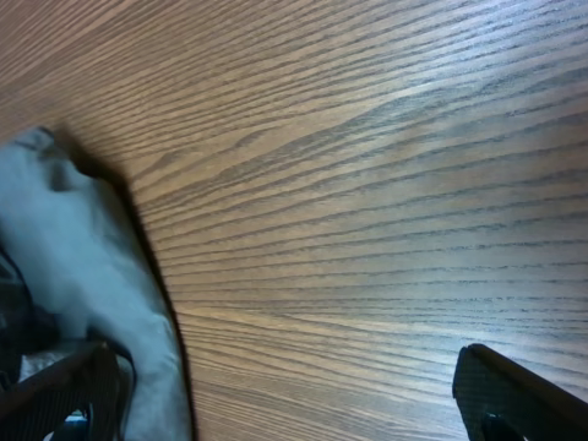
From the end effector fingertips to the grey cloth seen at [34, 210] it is 11.7in.
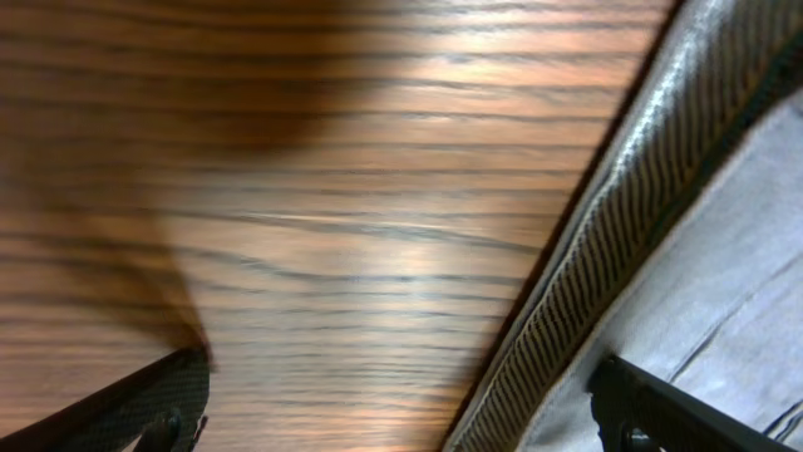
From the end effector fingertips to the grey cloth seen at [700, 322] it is 3.1in.
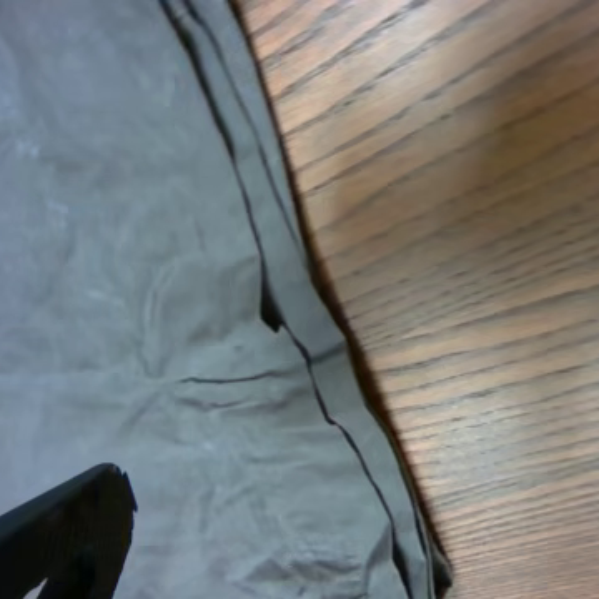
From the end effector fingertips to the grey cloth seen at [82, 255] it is 6.3in.
